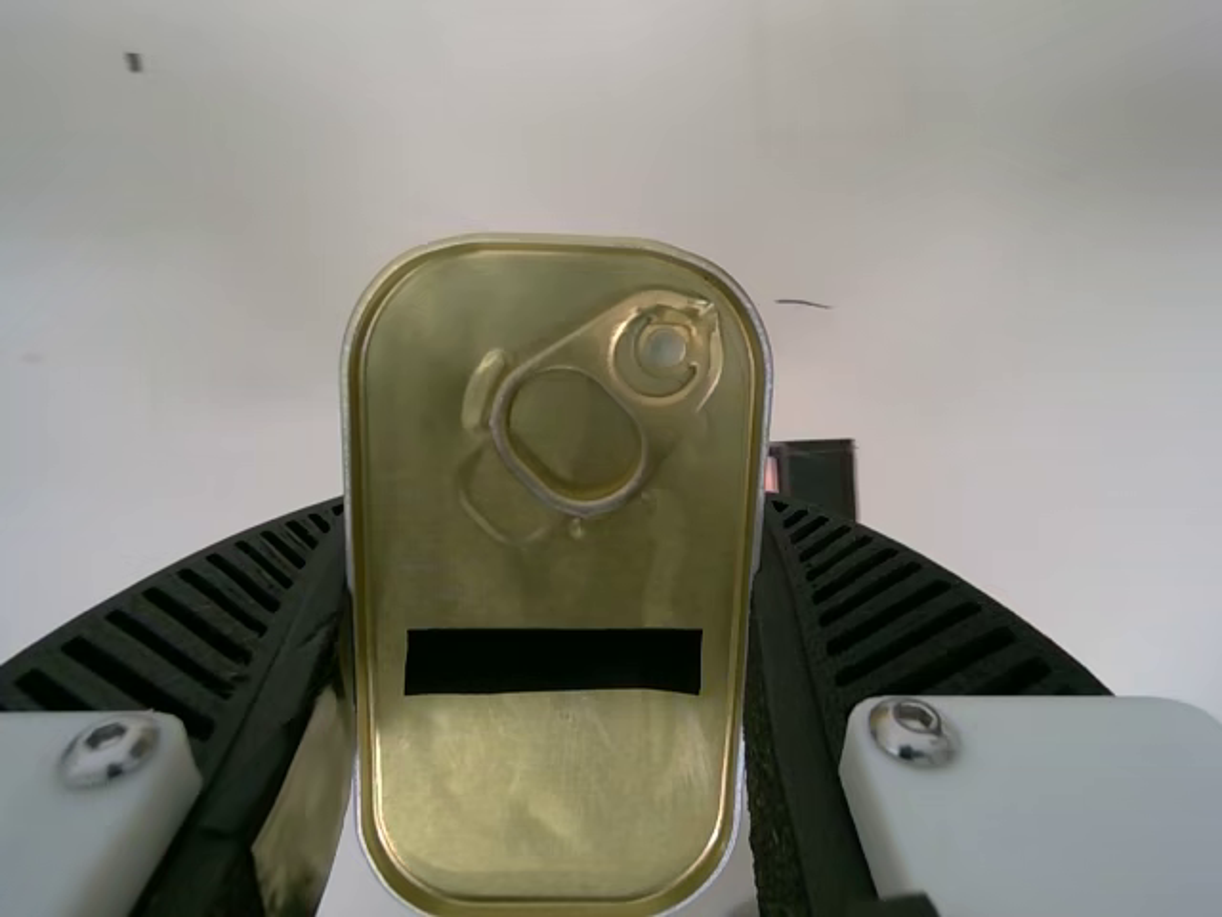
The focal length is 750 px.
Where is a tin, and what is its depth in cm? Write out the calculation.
Location: (558, 396)
Edge pixels: (350, 575), (751, 575)
Span in the image = 751 - 350 = 401 px
True span ≈ 5.5 cm
Distance = focal length · true span / span in the image = 750 · 5.5 / 401 = 10.3 cm
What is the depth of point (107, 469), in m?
0.256
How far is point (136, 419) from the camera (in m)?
0.257
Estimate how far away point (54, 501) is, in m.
0.253
